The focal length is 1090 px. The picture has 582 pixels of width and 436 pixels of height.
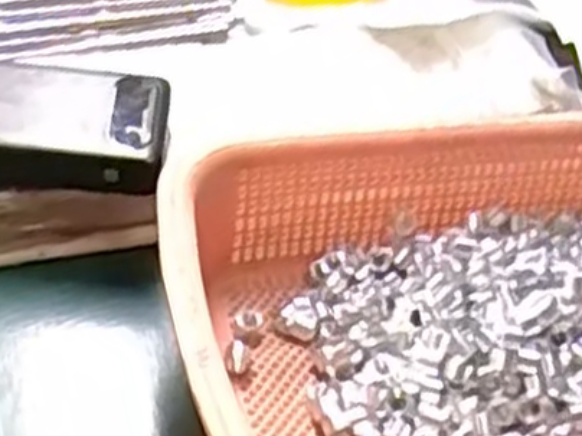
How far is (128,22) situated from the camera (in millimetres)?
617

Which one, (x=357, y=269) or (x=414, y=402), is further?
(x=357, y=269)

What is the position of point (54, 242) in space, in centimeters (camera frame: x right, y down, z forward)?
(-11.6, 1.2, 52.9)

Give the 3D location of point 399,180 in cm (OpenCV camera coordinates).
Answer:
(5.3, -1.8, 53.1)

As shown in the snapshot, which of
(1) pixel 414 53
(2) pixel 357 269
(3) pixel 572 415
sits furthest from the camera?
(1) pixel 414 53

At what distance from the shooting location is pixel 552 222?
55.4 cm

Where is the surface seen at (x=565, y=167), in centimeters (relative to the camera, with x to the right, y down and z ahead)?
(13.9, -2.6, 56.0)

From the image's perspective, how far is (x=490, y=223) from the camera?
54.8 centimetres

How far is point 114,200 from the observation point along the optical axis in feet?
1.743

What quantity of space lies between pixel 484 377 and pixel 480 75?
0.712ft

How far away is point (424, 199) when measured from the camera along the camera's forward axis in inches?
21.30

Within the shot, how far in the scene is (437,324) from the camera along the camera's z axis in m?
0.494

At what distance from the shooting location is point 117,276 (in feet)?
1.736

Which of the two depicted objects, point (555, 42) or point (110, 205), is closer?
point (110, 205)

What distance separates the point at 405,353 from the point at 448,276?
0.157 feet

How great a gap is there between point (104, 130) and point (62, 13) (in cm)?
13.1

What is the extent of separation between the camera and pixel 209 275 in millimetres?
513

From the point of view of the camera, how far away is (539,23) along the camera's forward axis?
0.656 metres

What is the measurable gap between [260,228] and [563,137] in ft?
0.526

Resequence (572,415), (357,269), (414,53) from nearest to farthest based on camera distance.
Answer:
(572,415) < (357,269) < (414,53)

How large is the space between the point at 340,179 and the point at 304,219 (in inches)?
1.06

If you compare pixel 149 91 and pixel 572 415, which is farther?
pixel 149 91
